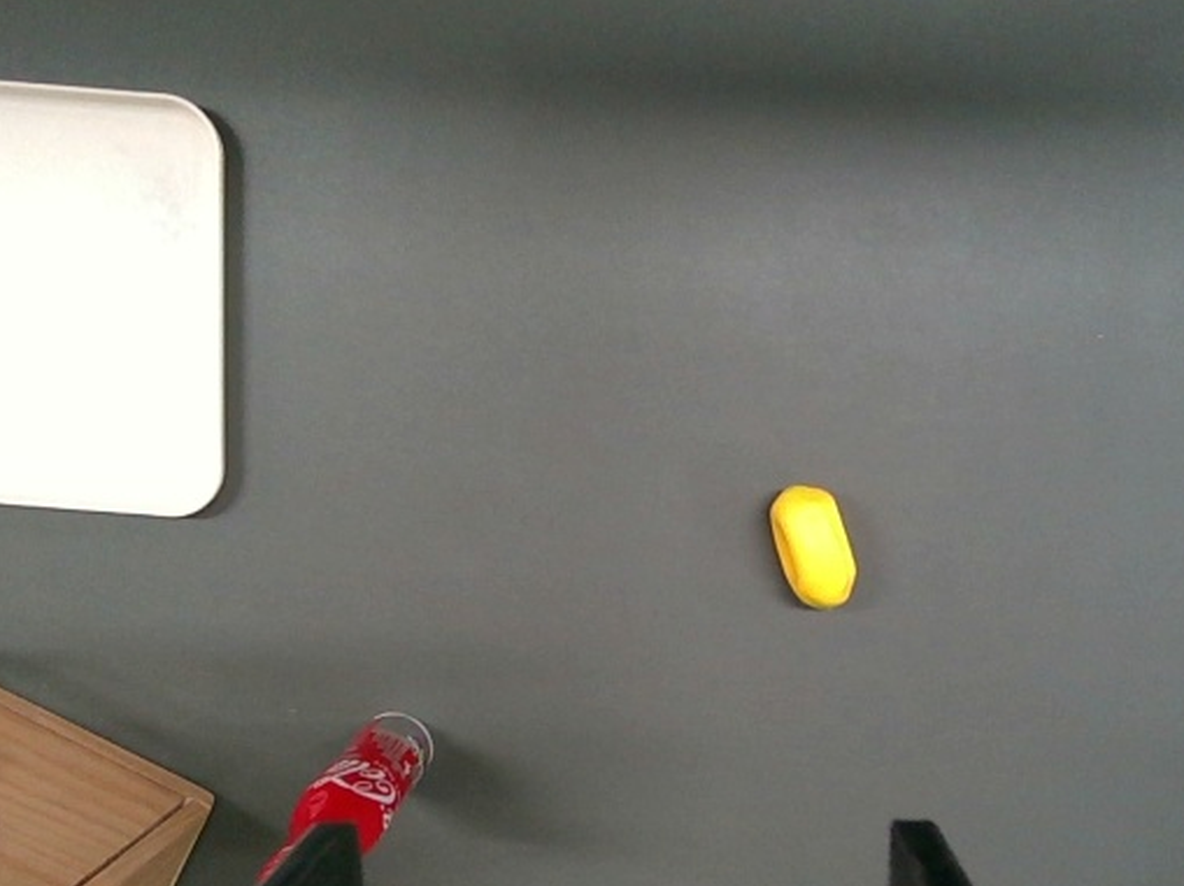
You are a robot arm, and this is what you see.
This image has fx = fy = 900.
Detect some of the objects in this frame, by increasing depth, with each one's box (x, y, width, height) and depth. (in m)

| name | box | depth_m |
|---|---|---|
| yellow object | [770, 486, 86, 123] | 0.563 |
| red soda can | [258, 712, 175, 169] | 0.578 |

